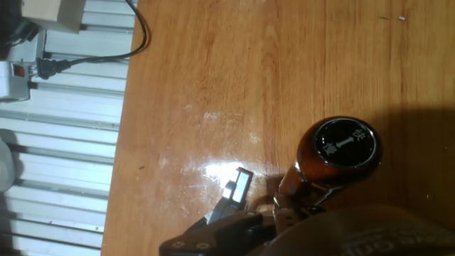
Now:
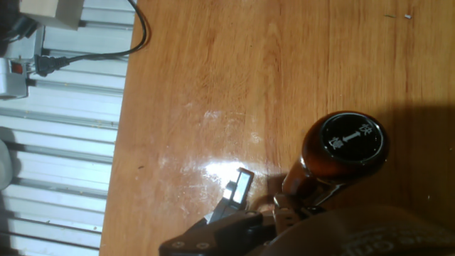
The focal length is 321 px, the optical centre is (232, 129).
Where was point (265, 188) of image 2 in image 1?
[264, 187]
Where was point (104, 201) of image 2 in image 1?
[106, 201]
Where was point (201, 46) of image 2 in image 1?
[200, 49]
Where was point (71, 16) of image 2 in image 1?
[72, 20]
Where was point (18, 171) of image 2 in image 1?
[20, 173]
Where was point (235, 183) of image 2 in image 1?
[235, 182]
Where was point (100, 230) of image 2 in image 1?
[102, 230]
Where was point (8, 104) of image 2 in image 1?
[10, 106]
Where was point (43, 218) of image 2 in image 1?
[45, 219]
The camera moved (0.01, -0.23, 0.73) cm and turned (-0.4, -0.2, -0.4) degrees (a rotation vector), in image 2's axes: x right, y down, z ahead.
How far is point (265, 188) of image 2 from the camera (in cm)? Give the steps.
In image 1: (264, 187)
Lens distortion: small
With the camera's turn undone = (264, 187) rotated by (0.4, 0.2, 0.4) degrees = (265, 185)
Parallax in y = 185 - 188 = -3 px, too small to triangulate
Depth: about 39.5 cm
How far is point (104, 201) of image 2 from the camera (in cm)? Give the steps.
In image 1: (106, 201)
Lens distortion: small
With the camera's turn undone = (106, 201) rotated by (0.4, 0.2, 0.4) degrees = (107, 198)
Parallax in x = 107 - 104 = 3 px, too small to triangulate
Depth: about 41.7 cm
